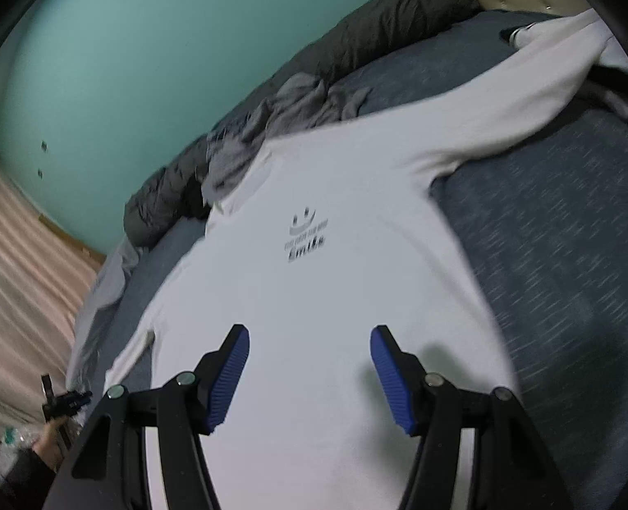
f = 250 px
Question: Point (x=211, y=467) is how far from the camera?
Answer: 7.2 inches

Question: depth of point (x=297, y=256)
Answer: 12.1 inches

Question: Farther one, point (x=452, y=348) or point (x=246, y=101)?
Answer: Point (x=246, y=101)

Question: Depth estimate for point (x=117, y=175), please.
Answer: 45.1 inches

